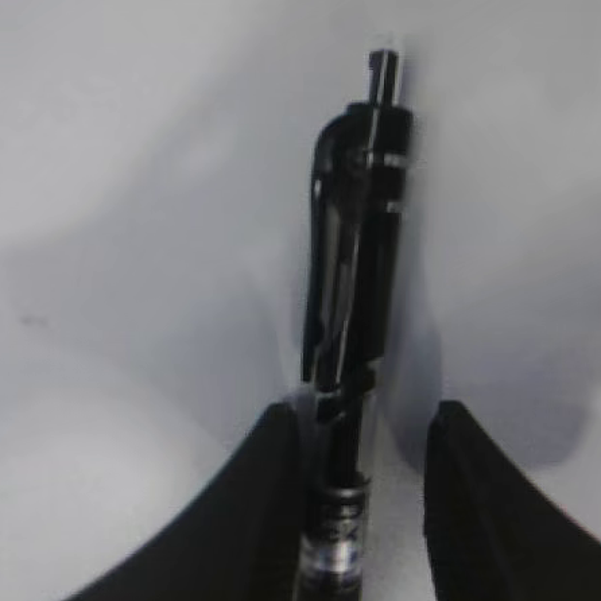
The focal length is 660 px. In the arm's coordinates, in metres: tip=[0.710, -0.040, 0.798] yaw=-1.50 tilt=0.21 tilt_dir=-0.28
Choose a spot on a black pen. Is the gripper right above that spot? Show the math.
Black pen: pixel (356, 310)
Going straight down, the gripper lands at: (358, 422)
Error right in the picture ~ -0.001 m
Error up in the picture ~ 0.022 m
Picture right, in the arm's axes = (cos(yaw), sin(yaw)) = (cos(-1.50), sin(-1.50)) = (0.071, -0.997)
Picture up, in the arm's axes = (-sin(yaw), cos(yaw)) = (0.997, 0.071)
Move = error right * picture right + error up * picture up = -0.001 * (0.071, -0.997) + 0.022 * (0.997, 0.071) = (0.022, 0.003) m
Goal = tip + move = (0.710, -0.040) + (0.022, 0.003) = (0.732, -0.037) m
Distance to move = sqrt(0.022**2 + 0.003**2) = 0.022 m
Lined up (within 0.02 m)? 0.022 >= 0.02, so no
